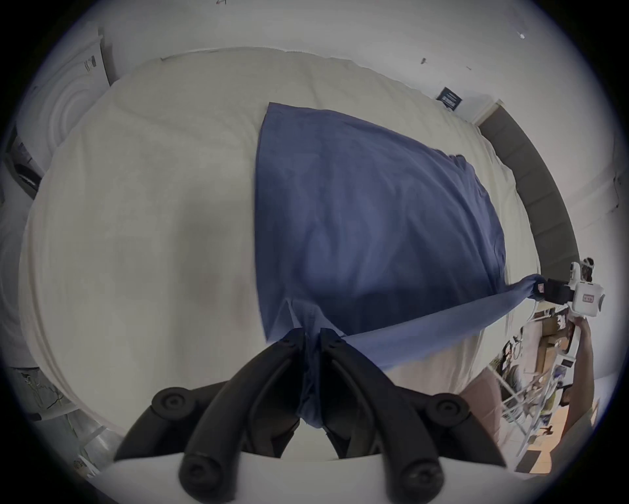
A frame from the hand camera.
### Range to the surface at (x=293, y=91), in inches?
roughly 11.6 in

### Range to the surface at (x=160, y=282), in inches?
roughly 6.0 in

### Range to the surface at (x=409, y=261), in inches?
roughly 9.3 in

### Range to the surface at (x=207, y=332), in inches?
roughly 6.1 in

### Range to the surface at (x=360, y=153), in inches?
roughly 10.8 in

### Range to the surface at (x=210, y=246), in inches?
roughly 7.1 in

